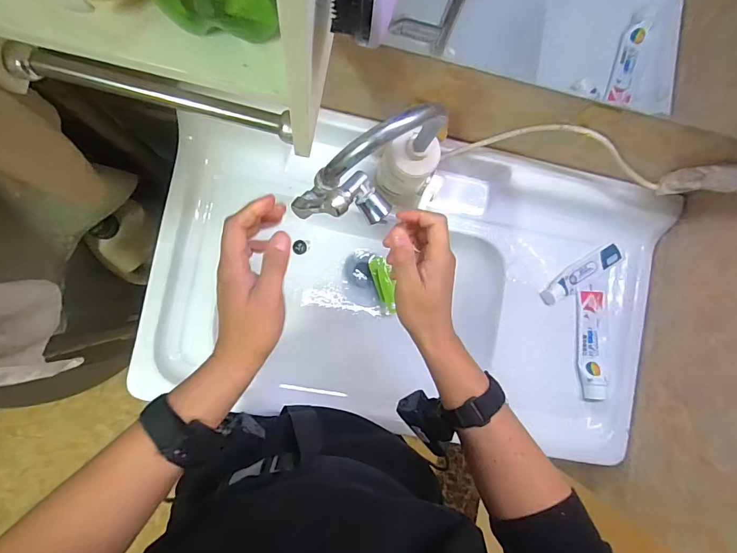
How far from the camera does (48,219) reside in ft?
2.45

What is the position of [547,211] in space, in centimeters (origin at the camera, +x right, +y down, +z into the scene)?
(30.5, -11.1, 69.0)

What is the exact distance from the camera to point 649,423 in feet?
2.15

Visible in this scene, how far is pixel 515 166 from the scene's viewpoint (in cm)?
64.0

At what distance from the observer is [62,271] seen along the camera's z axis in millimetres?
803

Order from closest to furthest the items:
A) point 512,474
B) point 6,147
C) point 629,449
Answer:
1. point 512,474
2. point 6,147
3. point 629,449

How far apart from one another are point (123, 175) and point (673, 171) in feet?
3.07

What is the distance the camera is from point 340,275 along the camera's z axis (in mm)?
792

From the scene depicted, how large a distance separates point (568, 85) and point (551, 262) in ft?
1.06

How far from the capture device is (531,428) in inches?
27.51

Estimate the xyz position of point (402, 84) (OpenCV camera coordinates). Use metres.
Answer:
(0.042, -0.235, 0.497)

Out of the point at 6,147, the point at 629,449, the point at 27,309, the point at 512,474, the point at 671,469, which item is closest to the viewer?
the point at 512,474

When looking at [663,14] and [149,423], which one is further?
[663,14]

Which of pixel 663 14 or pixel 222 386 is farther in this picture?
pixel 663 14

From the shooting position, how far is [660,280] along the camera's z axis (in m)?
0.68

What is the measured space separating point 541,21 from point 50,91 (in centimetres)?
80.9

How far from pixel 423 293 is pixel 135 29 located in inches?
11.83

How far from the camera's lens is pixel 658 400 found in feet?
2.12

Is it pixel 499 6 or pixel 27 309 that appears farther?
pixel 499 6

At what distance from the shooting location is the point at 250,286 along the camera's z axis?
337 mm

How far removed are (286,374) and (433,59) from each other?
0.57 meters

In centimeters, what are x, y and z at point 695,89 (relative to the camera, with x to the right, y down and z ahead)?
(57.9, -33.2, 71.9)

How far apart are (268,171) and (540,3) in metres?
0.57
